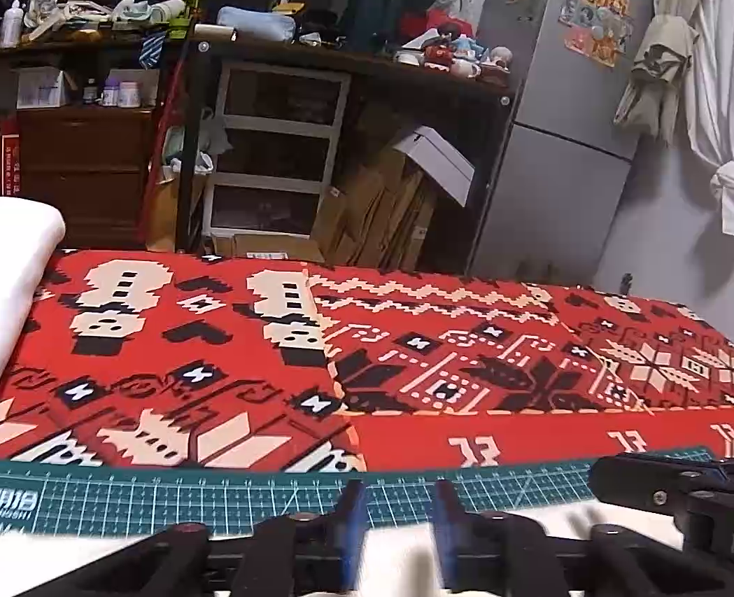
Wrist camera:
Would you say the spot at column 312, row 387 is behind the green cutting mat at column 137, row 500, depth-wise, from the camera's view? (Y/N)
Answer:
Y
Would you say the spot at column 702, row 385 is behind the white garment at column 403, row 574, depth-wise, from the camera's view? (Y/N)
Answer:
Y
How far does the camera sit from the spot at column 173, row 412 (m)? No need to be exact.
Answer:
The spot at column 173, row 412 sits about 0.25 m away.
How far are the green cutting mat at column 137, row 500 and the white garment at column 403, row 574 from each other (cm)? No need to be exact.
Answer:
That's roughly 11 cm.
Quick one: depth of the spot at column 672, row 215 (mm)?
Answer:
1523 mm from the camera.
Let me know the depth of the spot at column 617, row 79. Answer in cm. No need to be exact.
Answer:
Approximately 149 cm.
